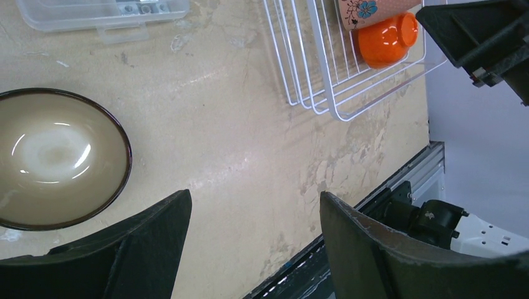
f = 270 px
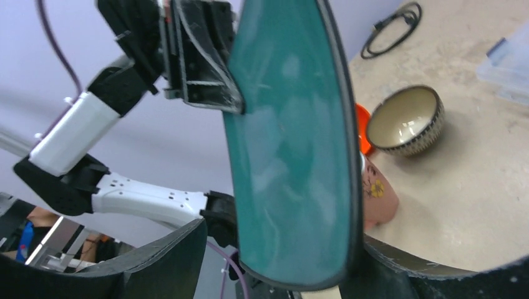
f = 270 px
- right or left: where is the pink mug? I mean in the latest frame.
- right
